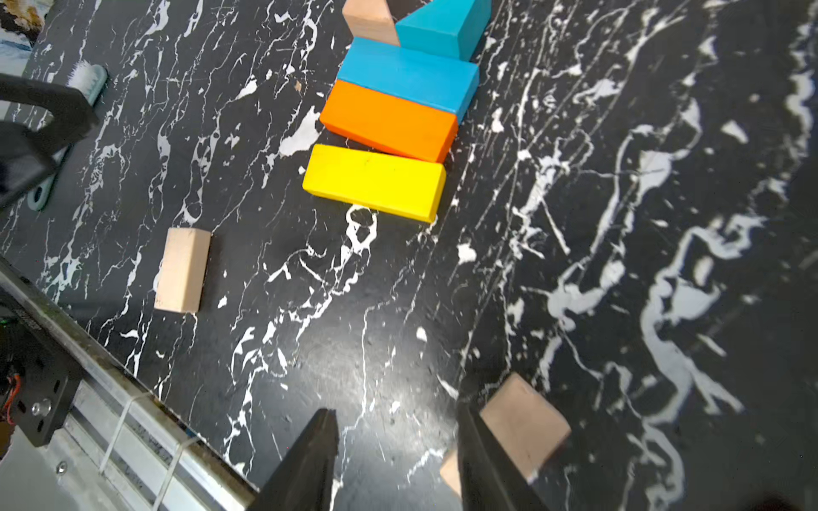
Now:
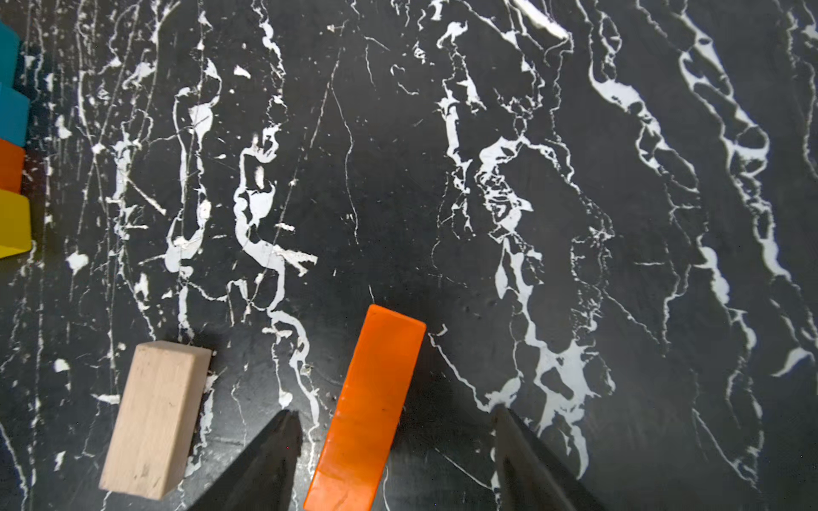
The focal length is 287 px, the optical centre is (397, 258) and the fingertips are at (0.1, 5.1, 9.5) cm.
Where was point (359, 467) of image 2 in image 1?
out of view
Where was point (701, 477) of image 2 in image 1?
out of view
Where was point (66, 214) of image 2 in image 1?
[471, 205]
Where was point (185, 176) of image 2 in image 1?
[607, 225]
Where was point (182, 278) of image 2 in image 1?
[560, 327]
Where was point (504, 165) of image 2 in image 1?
out of view
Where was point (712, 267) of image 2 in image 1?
out of view
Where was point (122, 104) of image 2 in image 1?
[566, 118]
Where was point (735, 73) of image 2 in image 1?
out of view
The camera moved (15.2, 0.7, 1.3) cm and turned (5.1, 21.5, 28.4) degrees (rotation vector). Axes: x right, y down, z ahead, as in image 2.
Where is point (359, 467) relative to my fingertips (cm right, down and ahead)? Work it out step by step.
Same point in image 1: out of view, so can't triangulate
Depth by eye ≈ 12.7 cm
Right of the camera ≈ -1.7 cm
Down from the camera ≈ 8.6 cm
Offset = (right, down, depth) − fingertips = (-1.7, 8.6, 12.7) − (0.1, 5.1, 9.5) = (-1.8, 3.5, 3.2) cm
Between the fingers? no
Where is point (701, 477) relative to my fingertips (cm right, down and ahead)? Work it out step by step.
Same point in image 1: out of view, so can't triangulate
Depth by eye ≈ 13.9 cm
Right of the camera ≈ 14.9 cm
Down from the camera ≈ 9.9 cm
Offset = (right, down, depth) − fingertips = (14.9, 9.9, 13.9) − (0.1, 5.1, 9.5) = (14.8, 4.8, 4.4) cm
Between the fingers? no
